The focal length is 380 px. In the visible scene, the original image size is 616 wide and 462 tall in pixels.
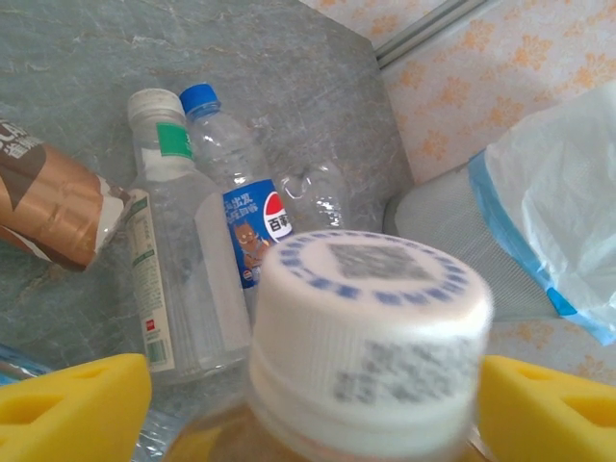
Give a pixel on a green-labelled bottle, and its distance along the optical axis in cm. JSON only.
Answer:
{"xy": [168, 242], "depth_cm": 23.6}

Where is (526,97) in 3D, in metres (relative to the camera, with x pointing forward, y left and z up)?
(0.596, -0.354, 0.213)

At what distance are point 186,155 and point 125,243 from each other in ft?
0.252

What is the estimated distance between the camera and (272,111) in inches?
17.07

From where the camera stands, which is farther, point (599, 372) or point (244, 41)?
point (599, 372)

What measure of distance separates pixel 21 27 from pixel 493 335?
0.721 metres

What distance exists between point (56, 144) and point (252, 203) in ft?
0.463

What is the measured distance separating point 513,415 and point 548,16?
0.696 metres

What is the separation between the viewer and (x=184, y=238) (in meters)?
0.242

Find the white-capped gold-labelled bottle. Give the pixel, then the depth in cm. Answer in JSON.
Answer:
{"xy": [371, 326], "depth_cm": 5.9}

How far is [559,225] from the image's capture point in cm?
33.1

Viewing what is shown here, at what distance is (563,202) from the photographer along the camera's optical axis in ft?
1.077

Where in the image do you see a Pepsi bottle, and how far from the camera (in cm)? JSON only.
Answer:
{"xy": [245, 207], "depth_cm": 29.9}

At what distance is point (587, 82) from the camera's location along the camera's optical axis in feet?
1.784

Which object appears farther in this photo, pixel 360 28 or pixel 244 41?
pixel 360 28

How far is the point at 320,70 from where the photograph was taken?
0.536 metres

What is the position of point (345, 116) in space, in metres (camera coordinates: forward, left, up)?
(0.551, -0.061, 0.168)

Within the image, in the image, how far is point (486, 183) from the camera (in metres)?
0.400

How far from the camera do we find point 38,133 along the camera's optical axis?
0.250m

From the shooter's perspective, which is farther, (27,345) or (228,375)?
(228,375)
